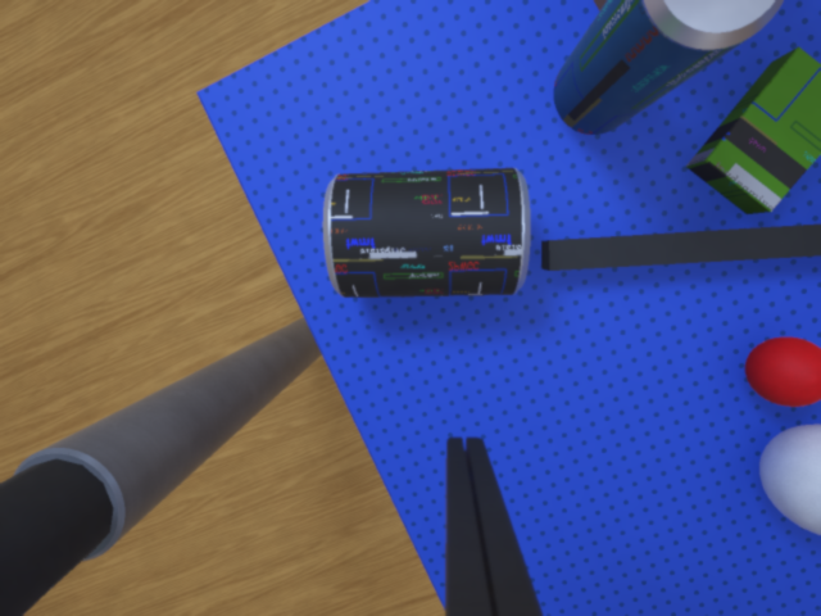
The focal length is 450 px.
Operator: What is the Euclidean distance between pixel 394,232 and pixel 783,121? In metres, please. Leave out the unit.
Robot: 0.239
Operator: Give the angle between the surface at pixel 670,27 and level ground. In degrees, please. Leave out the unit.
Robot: 47
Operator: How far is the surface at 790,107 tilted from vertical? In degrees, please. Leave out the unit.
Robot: 90
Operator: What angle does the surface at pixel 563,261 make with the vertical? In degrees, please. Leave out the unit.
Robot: 90
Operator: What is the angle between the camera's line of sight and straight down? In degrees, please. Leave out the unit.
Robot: 8
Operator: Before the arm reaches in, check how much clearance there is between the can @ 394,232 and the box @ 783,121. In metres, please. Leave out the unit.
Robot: 0.113
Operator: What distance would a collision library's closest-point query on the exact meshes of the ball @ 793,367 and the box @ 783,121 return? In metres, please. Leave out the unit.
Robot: 0.079
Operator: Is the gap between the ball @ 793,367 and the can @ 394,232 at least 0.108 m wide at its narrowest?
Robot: Yes
